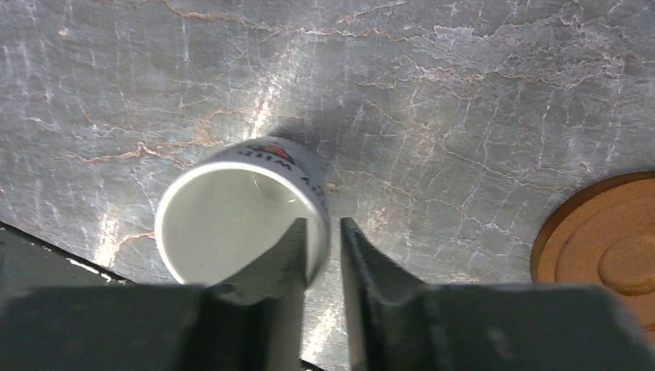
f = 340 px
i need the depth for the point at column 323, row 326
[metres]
0.249

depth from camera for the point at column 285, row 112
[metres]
0.203

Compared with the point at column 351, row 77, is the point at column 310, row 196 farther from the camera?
Nope.

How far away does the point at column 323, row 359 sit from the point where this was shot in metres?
0.259

